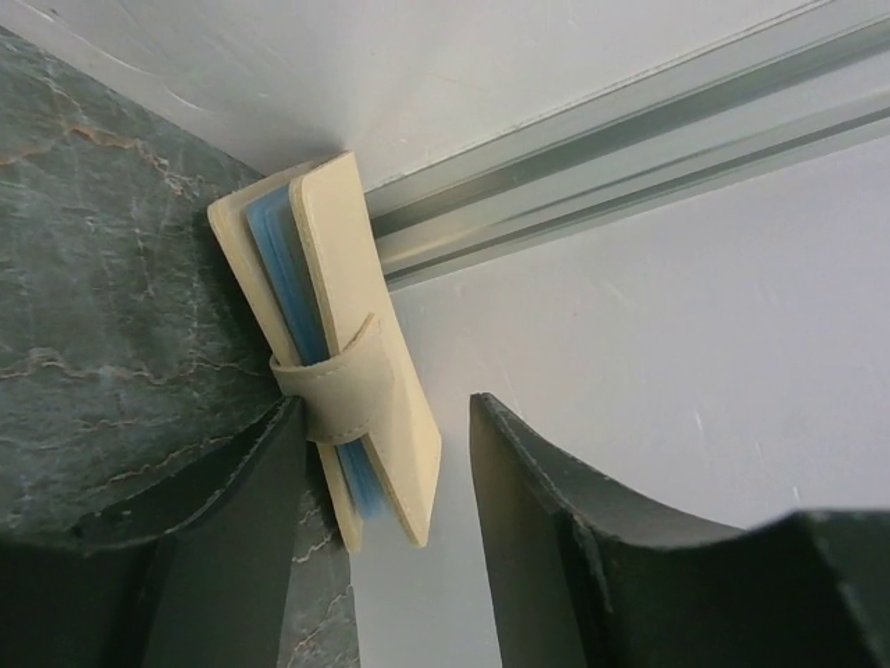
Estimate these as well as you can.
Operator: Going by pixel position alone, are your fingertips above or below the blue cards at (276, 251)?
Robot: below
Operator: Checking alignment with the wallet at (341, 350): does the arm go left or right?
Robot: left
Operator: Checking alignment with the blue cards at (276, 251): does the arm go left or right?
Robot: left
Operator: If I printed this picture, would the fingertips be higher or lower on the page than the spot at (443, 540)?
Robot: higher
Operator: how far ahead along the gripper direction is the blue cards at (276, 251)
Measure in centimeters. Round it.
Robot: 2 cm
